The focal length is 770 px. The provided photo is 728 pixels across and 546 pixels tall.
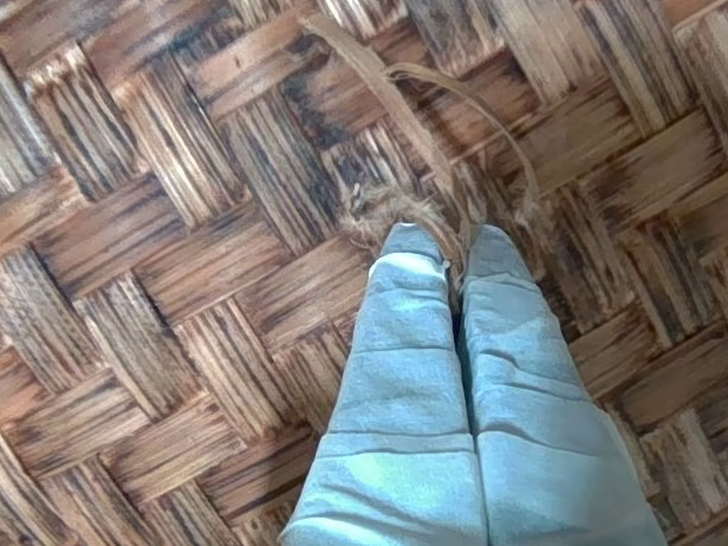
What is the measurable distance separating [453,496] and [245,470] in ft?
0.25

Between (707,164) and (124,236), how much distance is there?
0.11 meters

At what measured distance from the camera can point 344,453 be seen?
0.09 meters

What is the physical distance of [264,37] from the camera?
0.13 metres

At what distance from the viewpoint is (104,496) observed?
0.15m

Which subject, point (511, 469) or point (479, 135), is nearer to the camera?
point (511, 469)

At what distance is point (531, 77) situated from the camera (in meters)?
0.14

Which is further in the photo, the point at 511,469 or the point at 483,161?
the point at 483,161

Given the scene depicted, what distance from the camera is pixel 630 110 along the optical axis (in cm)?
14.0

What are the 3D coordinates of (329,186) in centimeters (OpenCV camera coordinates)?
(-0.6, -1.6, 13.9)

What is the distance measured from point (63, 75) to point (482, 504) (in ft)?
0.34

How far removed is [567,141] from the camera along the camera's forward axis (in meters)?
0.14

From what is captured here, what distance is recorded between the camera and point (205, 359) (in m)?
0.15

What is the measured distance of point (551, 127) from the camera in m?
0.14

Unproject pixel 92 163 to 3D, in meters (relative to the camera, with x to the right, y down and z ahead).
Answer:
(-0.049, -0.020, 0.139)

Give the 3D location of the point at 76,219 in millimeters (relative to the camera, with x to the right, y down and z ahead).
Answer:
(-52, -10, 141)

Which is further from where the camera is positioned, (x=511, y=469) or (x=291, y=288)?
(x=291, y=288)

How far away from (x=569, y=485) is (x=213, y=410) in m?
0.08

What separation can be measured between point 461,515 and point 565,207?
0.08 meters

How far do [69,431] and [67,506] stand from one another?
1.6cm

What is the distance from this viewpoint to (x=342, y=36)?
13.4cm
